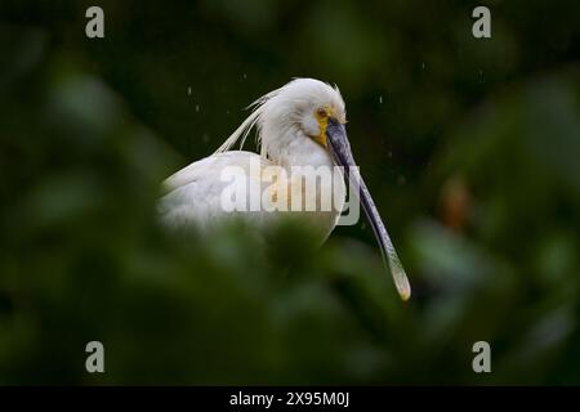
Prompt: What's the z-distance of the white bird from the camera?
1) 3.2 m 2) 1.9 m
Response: 2) 1.9 m

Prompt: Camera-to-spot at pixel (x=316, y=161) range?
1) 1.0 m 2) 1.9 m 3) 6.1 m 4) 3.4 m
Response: 2) 1.9 m

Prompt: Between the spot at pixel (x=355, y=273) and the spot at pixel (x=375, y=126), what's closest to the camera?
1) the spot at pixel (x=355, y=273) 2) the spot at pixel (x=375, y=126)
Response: 1) the spot at pixel (x=355, y=273)

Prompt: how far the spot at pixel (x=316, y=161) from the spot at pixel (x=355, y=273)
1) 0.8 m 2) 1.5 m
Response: 1) 0.8 m

